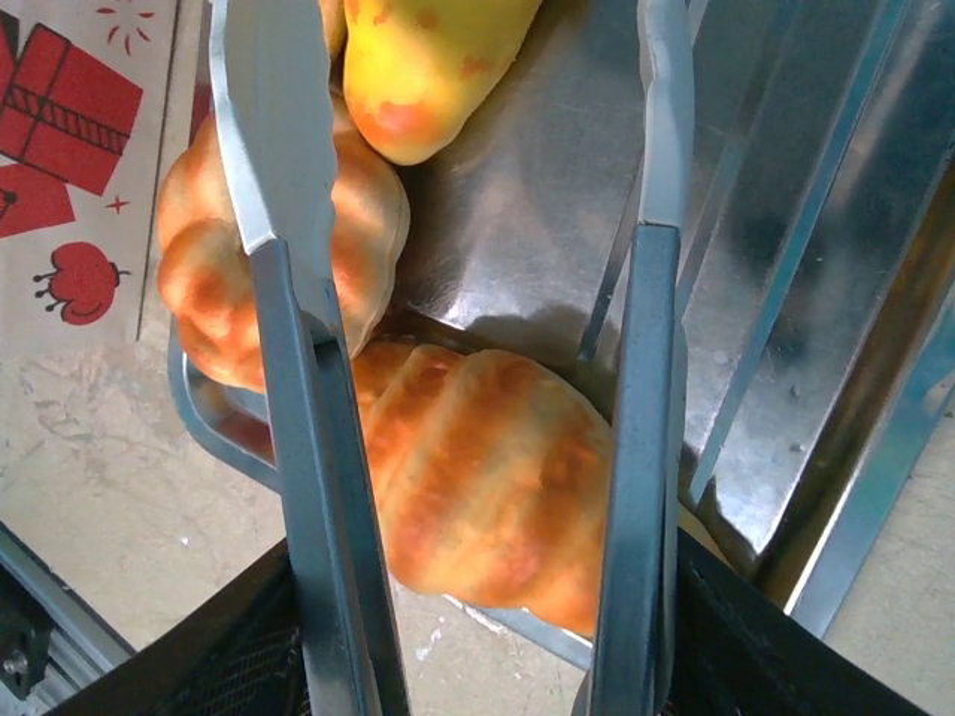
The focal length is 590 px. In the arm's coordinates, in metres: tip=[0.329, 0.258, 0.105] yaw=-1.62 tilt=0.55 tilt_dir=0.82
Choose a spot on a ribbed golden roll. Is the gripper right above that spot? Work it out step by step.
Ribbed golden roll: at (478, 478)
Spot straight below the gripper: (596, 442)
Error right in the picture ≈ -0.027 m
Error up in the picture ≈ -0.007 m
Picture right, in the arm's axes = (cos(yaw), sin(yaw)) = (cos(-1.62), sin(-1.62)) = (-0.049, -0.999)
Picture up, in the arm's axes = (-sin(yaw), cos(yaw)) = (0.999, -0.049)
Move = error right × picture right + error up × picture up = -0.027 × (-0.049, -0.999) + (-0.007) × (0.999, -0.049) = (-0.006, 0.027) m
Target = tip + move = (0.329, 0.258) + (-0.006, 0.027) = (0.323, 0.285) m
Distance to move = √((-0.006)² + 0.027²) = 0.028 m
Lined up (within 0.02 m)? 0.028 ≥ 0.02, so no
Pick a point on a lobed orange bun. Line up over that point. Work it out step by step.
Lobed orange bun: at (194, 254)
Spot straight below the gripper: (596, 442)
Error right in the picture ≈ -0.142 m
Error up in the picture ≈ 0.054 m
Picture right, in the arm's axes = (cos(yaw), sin(yaw)) = (cos(-1.62), sin(-1.62)) = (-0.049, -0.999)
Picture up, in the arm's axes = (-sin(yaw), cos(yaw)) = (0.999, -0.049)
Move = error right × picture right + error up × picture up = -0.142 × (-0.049, -0.999) + 0.054 × (0.999, -0.049) = (0.061, 0.139) m
Target = tip + move = (0.329, 0.258) + (0.061, 0.139) = (0.390, 0.397) m
Distance to move = √(0.061² + 0.139²) = 0.152 m
Lined up already (within 0.02 m)? 0.152 ≥ 0.02, so no
